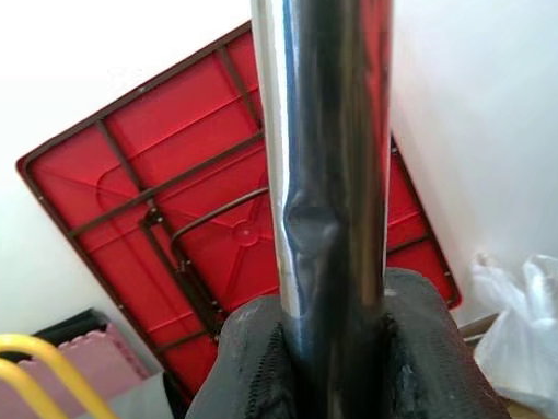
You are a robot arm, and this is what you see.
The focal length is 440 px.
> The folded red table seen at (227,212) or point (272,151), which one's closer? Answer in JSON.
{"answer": "point (272,151)"}
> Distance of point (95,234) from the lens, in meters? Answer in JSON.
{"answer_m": 1.155}
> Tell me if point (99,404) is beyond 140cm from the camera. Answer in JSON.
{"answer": false}
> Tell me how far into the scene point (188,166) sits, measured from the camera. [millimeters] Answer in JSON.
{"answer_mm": 1075}
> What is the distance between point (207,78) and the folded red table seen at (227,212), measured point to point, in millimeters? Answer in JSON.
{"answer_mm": 320}
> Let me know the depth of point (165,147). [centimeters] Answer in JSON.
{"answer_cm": 106.4}
